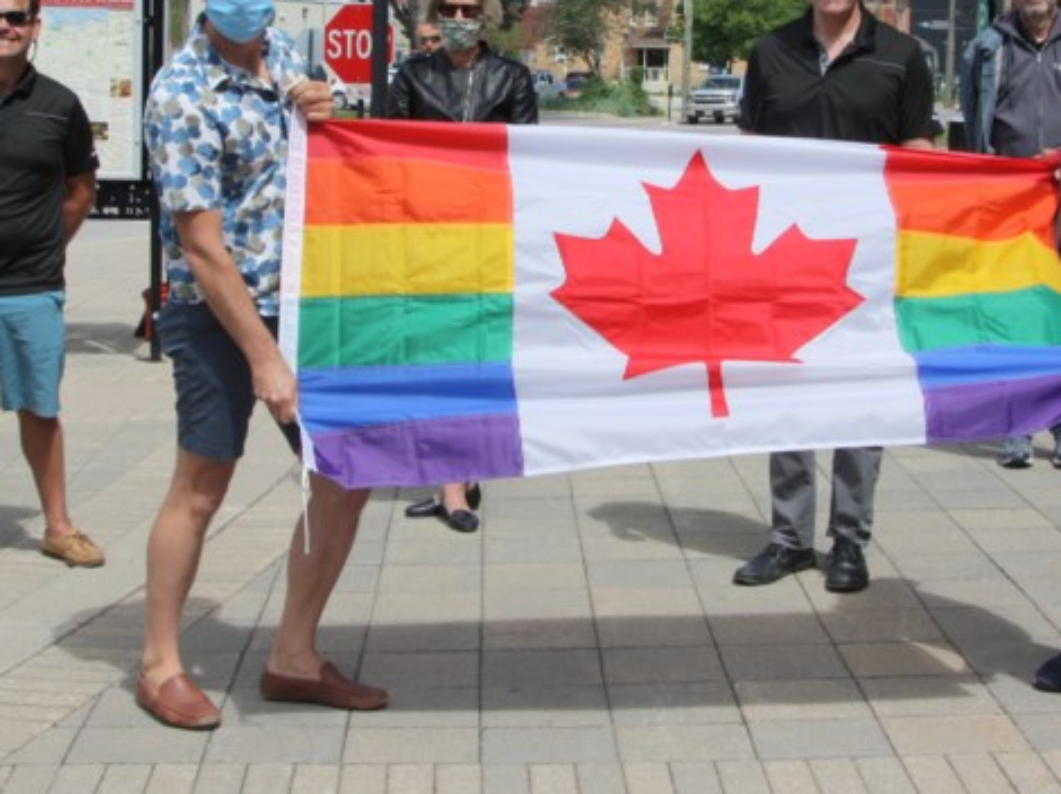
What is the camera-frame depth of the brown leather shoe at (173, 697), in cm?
454.7
